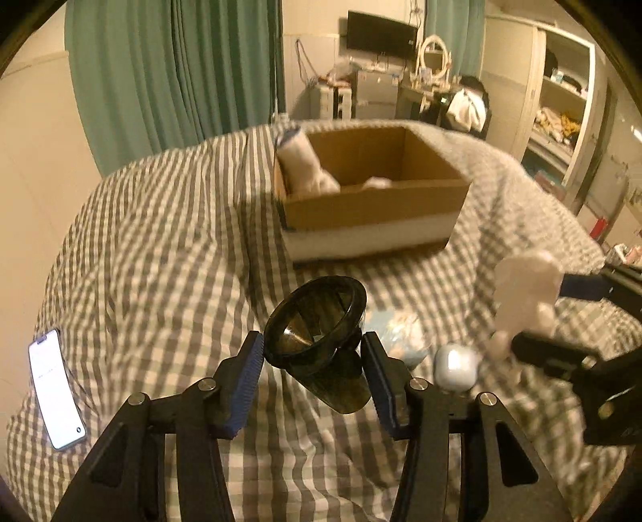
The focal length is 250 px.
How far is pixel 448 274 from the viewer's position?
29.3 centimetres

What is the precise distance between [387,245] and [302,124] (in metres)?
0.508

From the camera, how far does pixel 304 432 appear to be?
0.171 m

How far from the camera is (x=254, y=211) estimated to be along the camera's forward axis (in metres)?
0.375

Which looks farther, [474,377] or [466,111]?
[466,111]

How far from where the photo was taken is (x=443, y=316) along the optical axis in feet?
0.842

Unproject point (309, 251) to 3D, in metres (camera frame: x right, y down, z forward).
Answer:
(-0.005, -0.026, 0.275)

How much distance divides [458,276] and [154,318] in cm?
35.3

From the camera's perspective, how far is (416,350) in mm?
201

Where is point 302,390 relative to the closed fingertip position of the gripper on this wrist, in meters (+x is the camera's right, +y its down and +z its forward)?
(-0.010, 0.068, 0.072)

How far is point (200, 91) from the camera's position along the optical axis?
1536 millimetres

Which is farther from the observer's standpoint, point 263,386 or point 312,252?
point 312,252

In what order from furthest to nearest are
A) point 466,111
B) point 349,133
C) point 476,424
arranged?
1. point 466,111
2. point 349,133
3. point 476,424

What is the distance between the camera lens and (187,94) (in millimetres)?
1464

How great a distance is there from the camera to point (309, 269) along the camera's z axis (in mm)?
300

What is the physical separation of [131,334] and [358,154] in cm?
40.3

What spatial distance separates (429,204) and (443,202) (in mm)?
20

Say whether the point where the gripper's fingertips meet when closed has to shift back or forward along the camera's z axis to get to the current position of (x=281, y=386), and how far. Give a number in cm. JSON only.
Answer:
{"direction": "forward", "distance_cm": 7.7}

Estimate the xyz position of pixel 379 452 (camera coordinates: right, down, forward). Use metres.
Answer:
(0.053, 0.144, 0.157)

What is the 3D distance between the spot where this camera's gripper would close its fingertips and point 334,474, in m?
0.112

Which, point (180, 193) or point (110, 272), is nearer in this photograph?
point (110, 272)

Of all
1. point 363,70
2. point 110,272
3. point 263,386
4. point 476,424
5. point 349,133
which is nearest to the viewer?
point 476,424

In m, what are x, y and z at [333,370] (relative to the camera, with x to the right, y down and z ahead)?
(0.009, 0.045, 0.110)

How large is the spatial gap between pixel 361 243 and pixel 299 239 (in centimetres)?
7.1

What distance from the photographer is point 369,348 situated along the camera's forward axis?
99 mm

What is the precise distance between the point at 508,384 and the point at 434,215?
0.202 meters

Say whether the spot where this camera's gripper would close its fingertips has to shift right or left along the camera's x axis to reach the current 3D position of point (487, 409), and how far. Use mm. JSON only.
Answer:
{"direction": "right", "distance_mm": 57}
